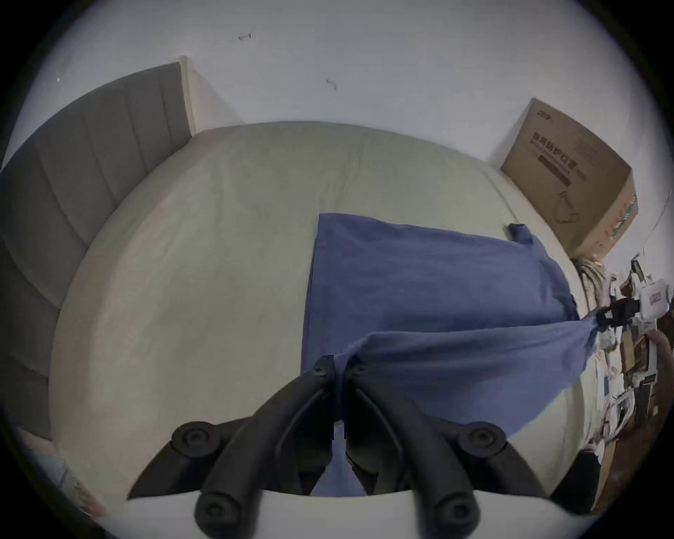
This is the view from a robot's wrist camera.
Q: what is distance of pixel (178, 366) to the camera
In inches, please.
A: Pixel (178, 366) sits about 5.8 in away.
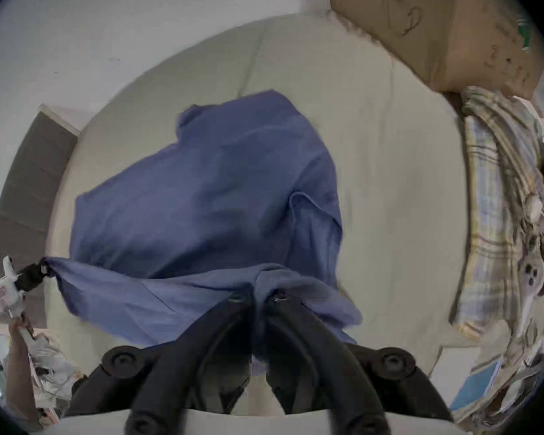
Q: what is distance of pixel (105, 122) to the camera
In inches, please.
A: Pixel (105, 122) sits about 18.7 in away.
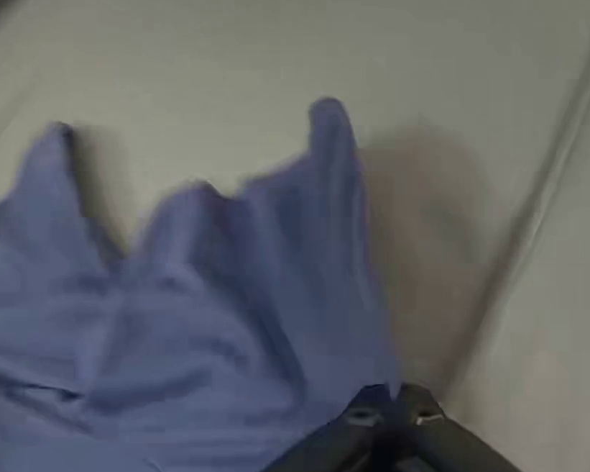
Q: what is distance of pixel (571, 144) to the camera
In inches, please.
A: Pixel (571, 144) sits about 7.2 in away.
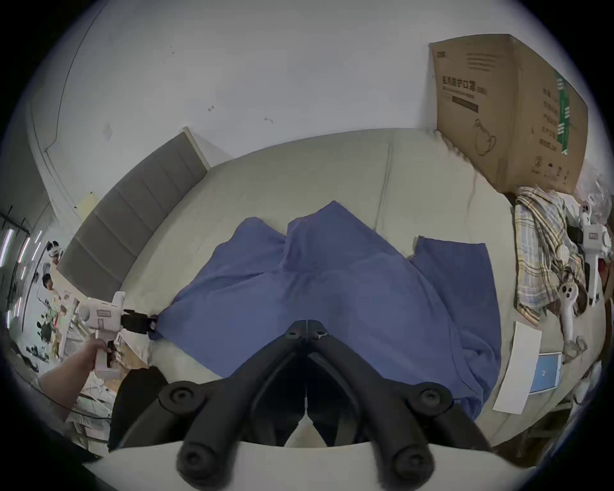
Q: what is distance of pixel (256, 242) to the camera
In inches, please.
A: Pixel (256, 242) sits about 16.3 in away.
